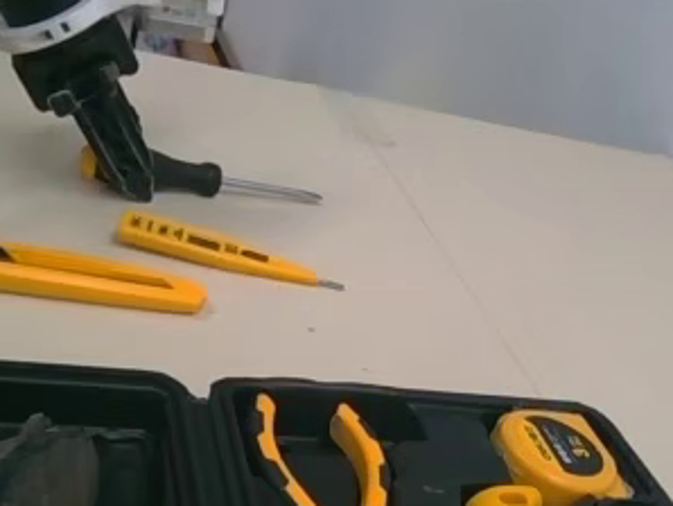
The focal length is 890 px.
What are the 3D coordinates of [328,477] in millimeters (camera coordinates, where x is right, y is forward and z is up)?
(-3, 328, -84)

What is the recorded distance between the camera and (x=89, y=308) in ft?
1.414

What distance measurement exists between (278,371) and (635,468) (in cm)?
17.0

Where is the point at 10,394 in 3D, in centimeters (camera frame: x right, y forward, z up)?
(-11.9, 32.3, -5.1)

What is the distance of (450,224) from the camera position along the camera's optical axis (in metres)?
0.646

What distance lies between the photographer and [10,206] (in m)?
0.490

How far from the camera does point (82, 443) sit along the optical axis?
99 millimetres

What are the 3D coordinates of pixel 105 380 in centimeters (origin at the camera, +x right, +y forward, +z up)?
(-8.7, 33.5, -4.8)

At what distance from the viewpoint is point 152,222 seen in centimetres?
49.1

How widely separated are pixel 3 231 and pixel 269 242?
152mm

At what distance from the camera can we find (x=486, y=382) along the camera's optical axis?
472 millimetres

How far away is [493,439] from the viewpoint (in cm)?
37.2

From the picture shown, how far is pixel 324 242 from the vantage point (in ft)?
1.849

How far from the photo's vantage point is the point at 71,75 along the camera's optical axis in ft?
1.614

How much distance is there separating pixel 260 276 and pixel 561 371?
0.590ft
